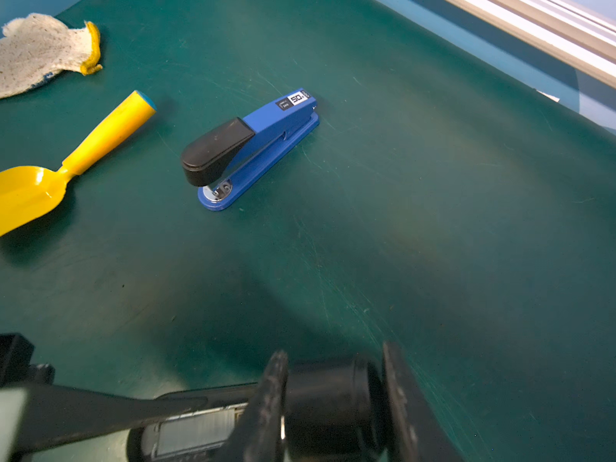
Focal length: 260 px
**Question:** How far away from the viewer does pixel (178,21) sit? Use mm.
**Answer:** 356 millimetres, roughly.

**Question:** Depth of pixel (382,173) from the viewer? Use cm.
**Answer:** Pixel (382,173) sits about 26.9 centimetres away.

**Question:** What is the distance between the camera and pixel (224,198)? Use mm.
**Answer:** That's 262 millimetres.

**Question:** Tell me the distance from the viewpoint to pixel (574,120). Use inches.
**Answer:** Looks like 10.8 inches.

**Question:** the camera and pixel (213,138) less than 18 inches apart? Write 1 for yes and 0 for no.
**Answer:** 1

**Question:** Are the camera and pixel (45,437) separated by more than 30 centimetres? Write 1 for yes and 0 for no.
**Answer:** 0

